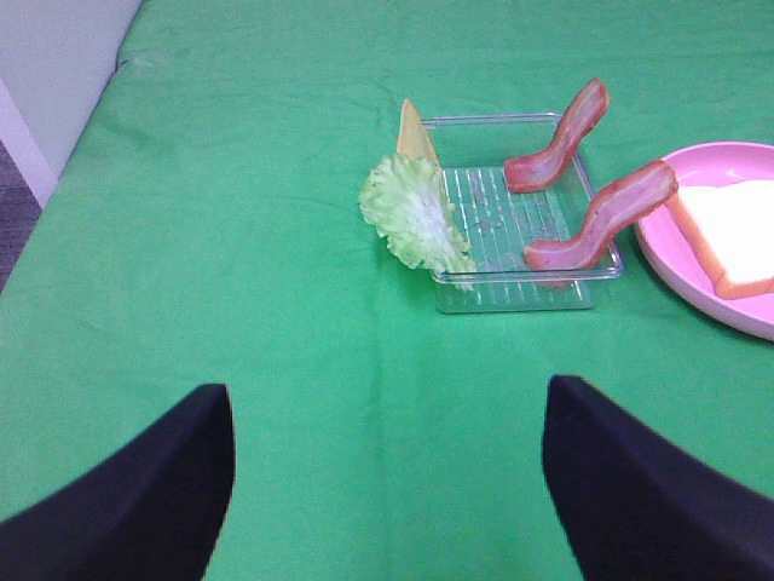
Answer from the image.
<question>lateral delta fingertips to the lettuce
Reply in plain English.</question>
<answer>Roughly 2.0 centimetres right for the lettuce.</answer>
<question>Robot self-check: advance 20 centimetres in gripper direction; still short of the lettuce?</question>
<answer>yes</answer>
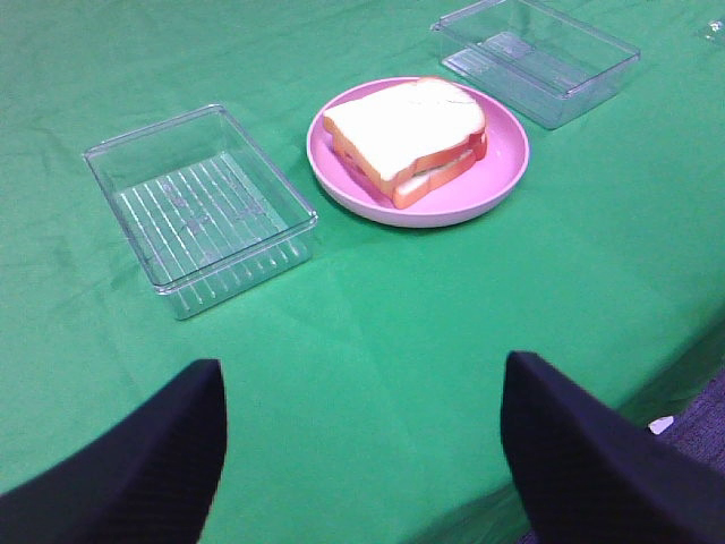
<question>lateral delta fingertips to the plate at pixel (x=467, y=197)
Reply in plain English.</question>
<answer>Roughly 10.5 centimetres right for the plate.</answer>
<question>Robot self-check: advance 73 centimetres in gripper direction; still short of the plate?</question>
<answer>no</answer>
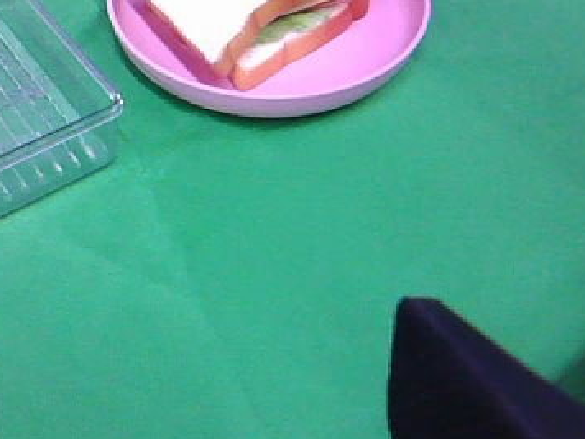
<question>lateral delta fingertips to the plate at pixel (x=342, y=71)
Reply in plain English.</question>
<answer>Roughly 10.8 centimetres right for the plate.</answer>
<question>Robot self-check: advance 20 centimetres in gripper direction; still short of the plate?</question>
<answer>yes</answer>
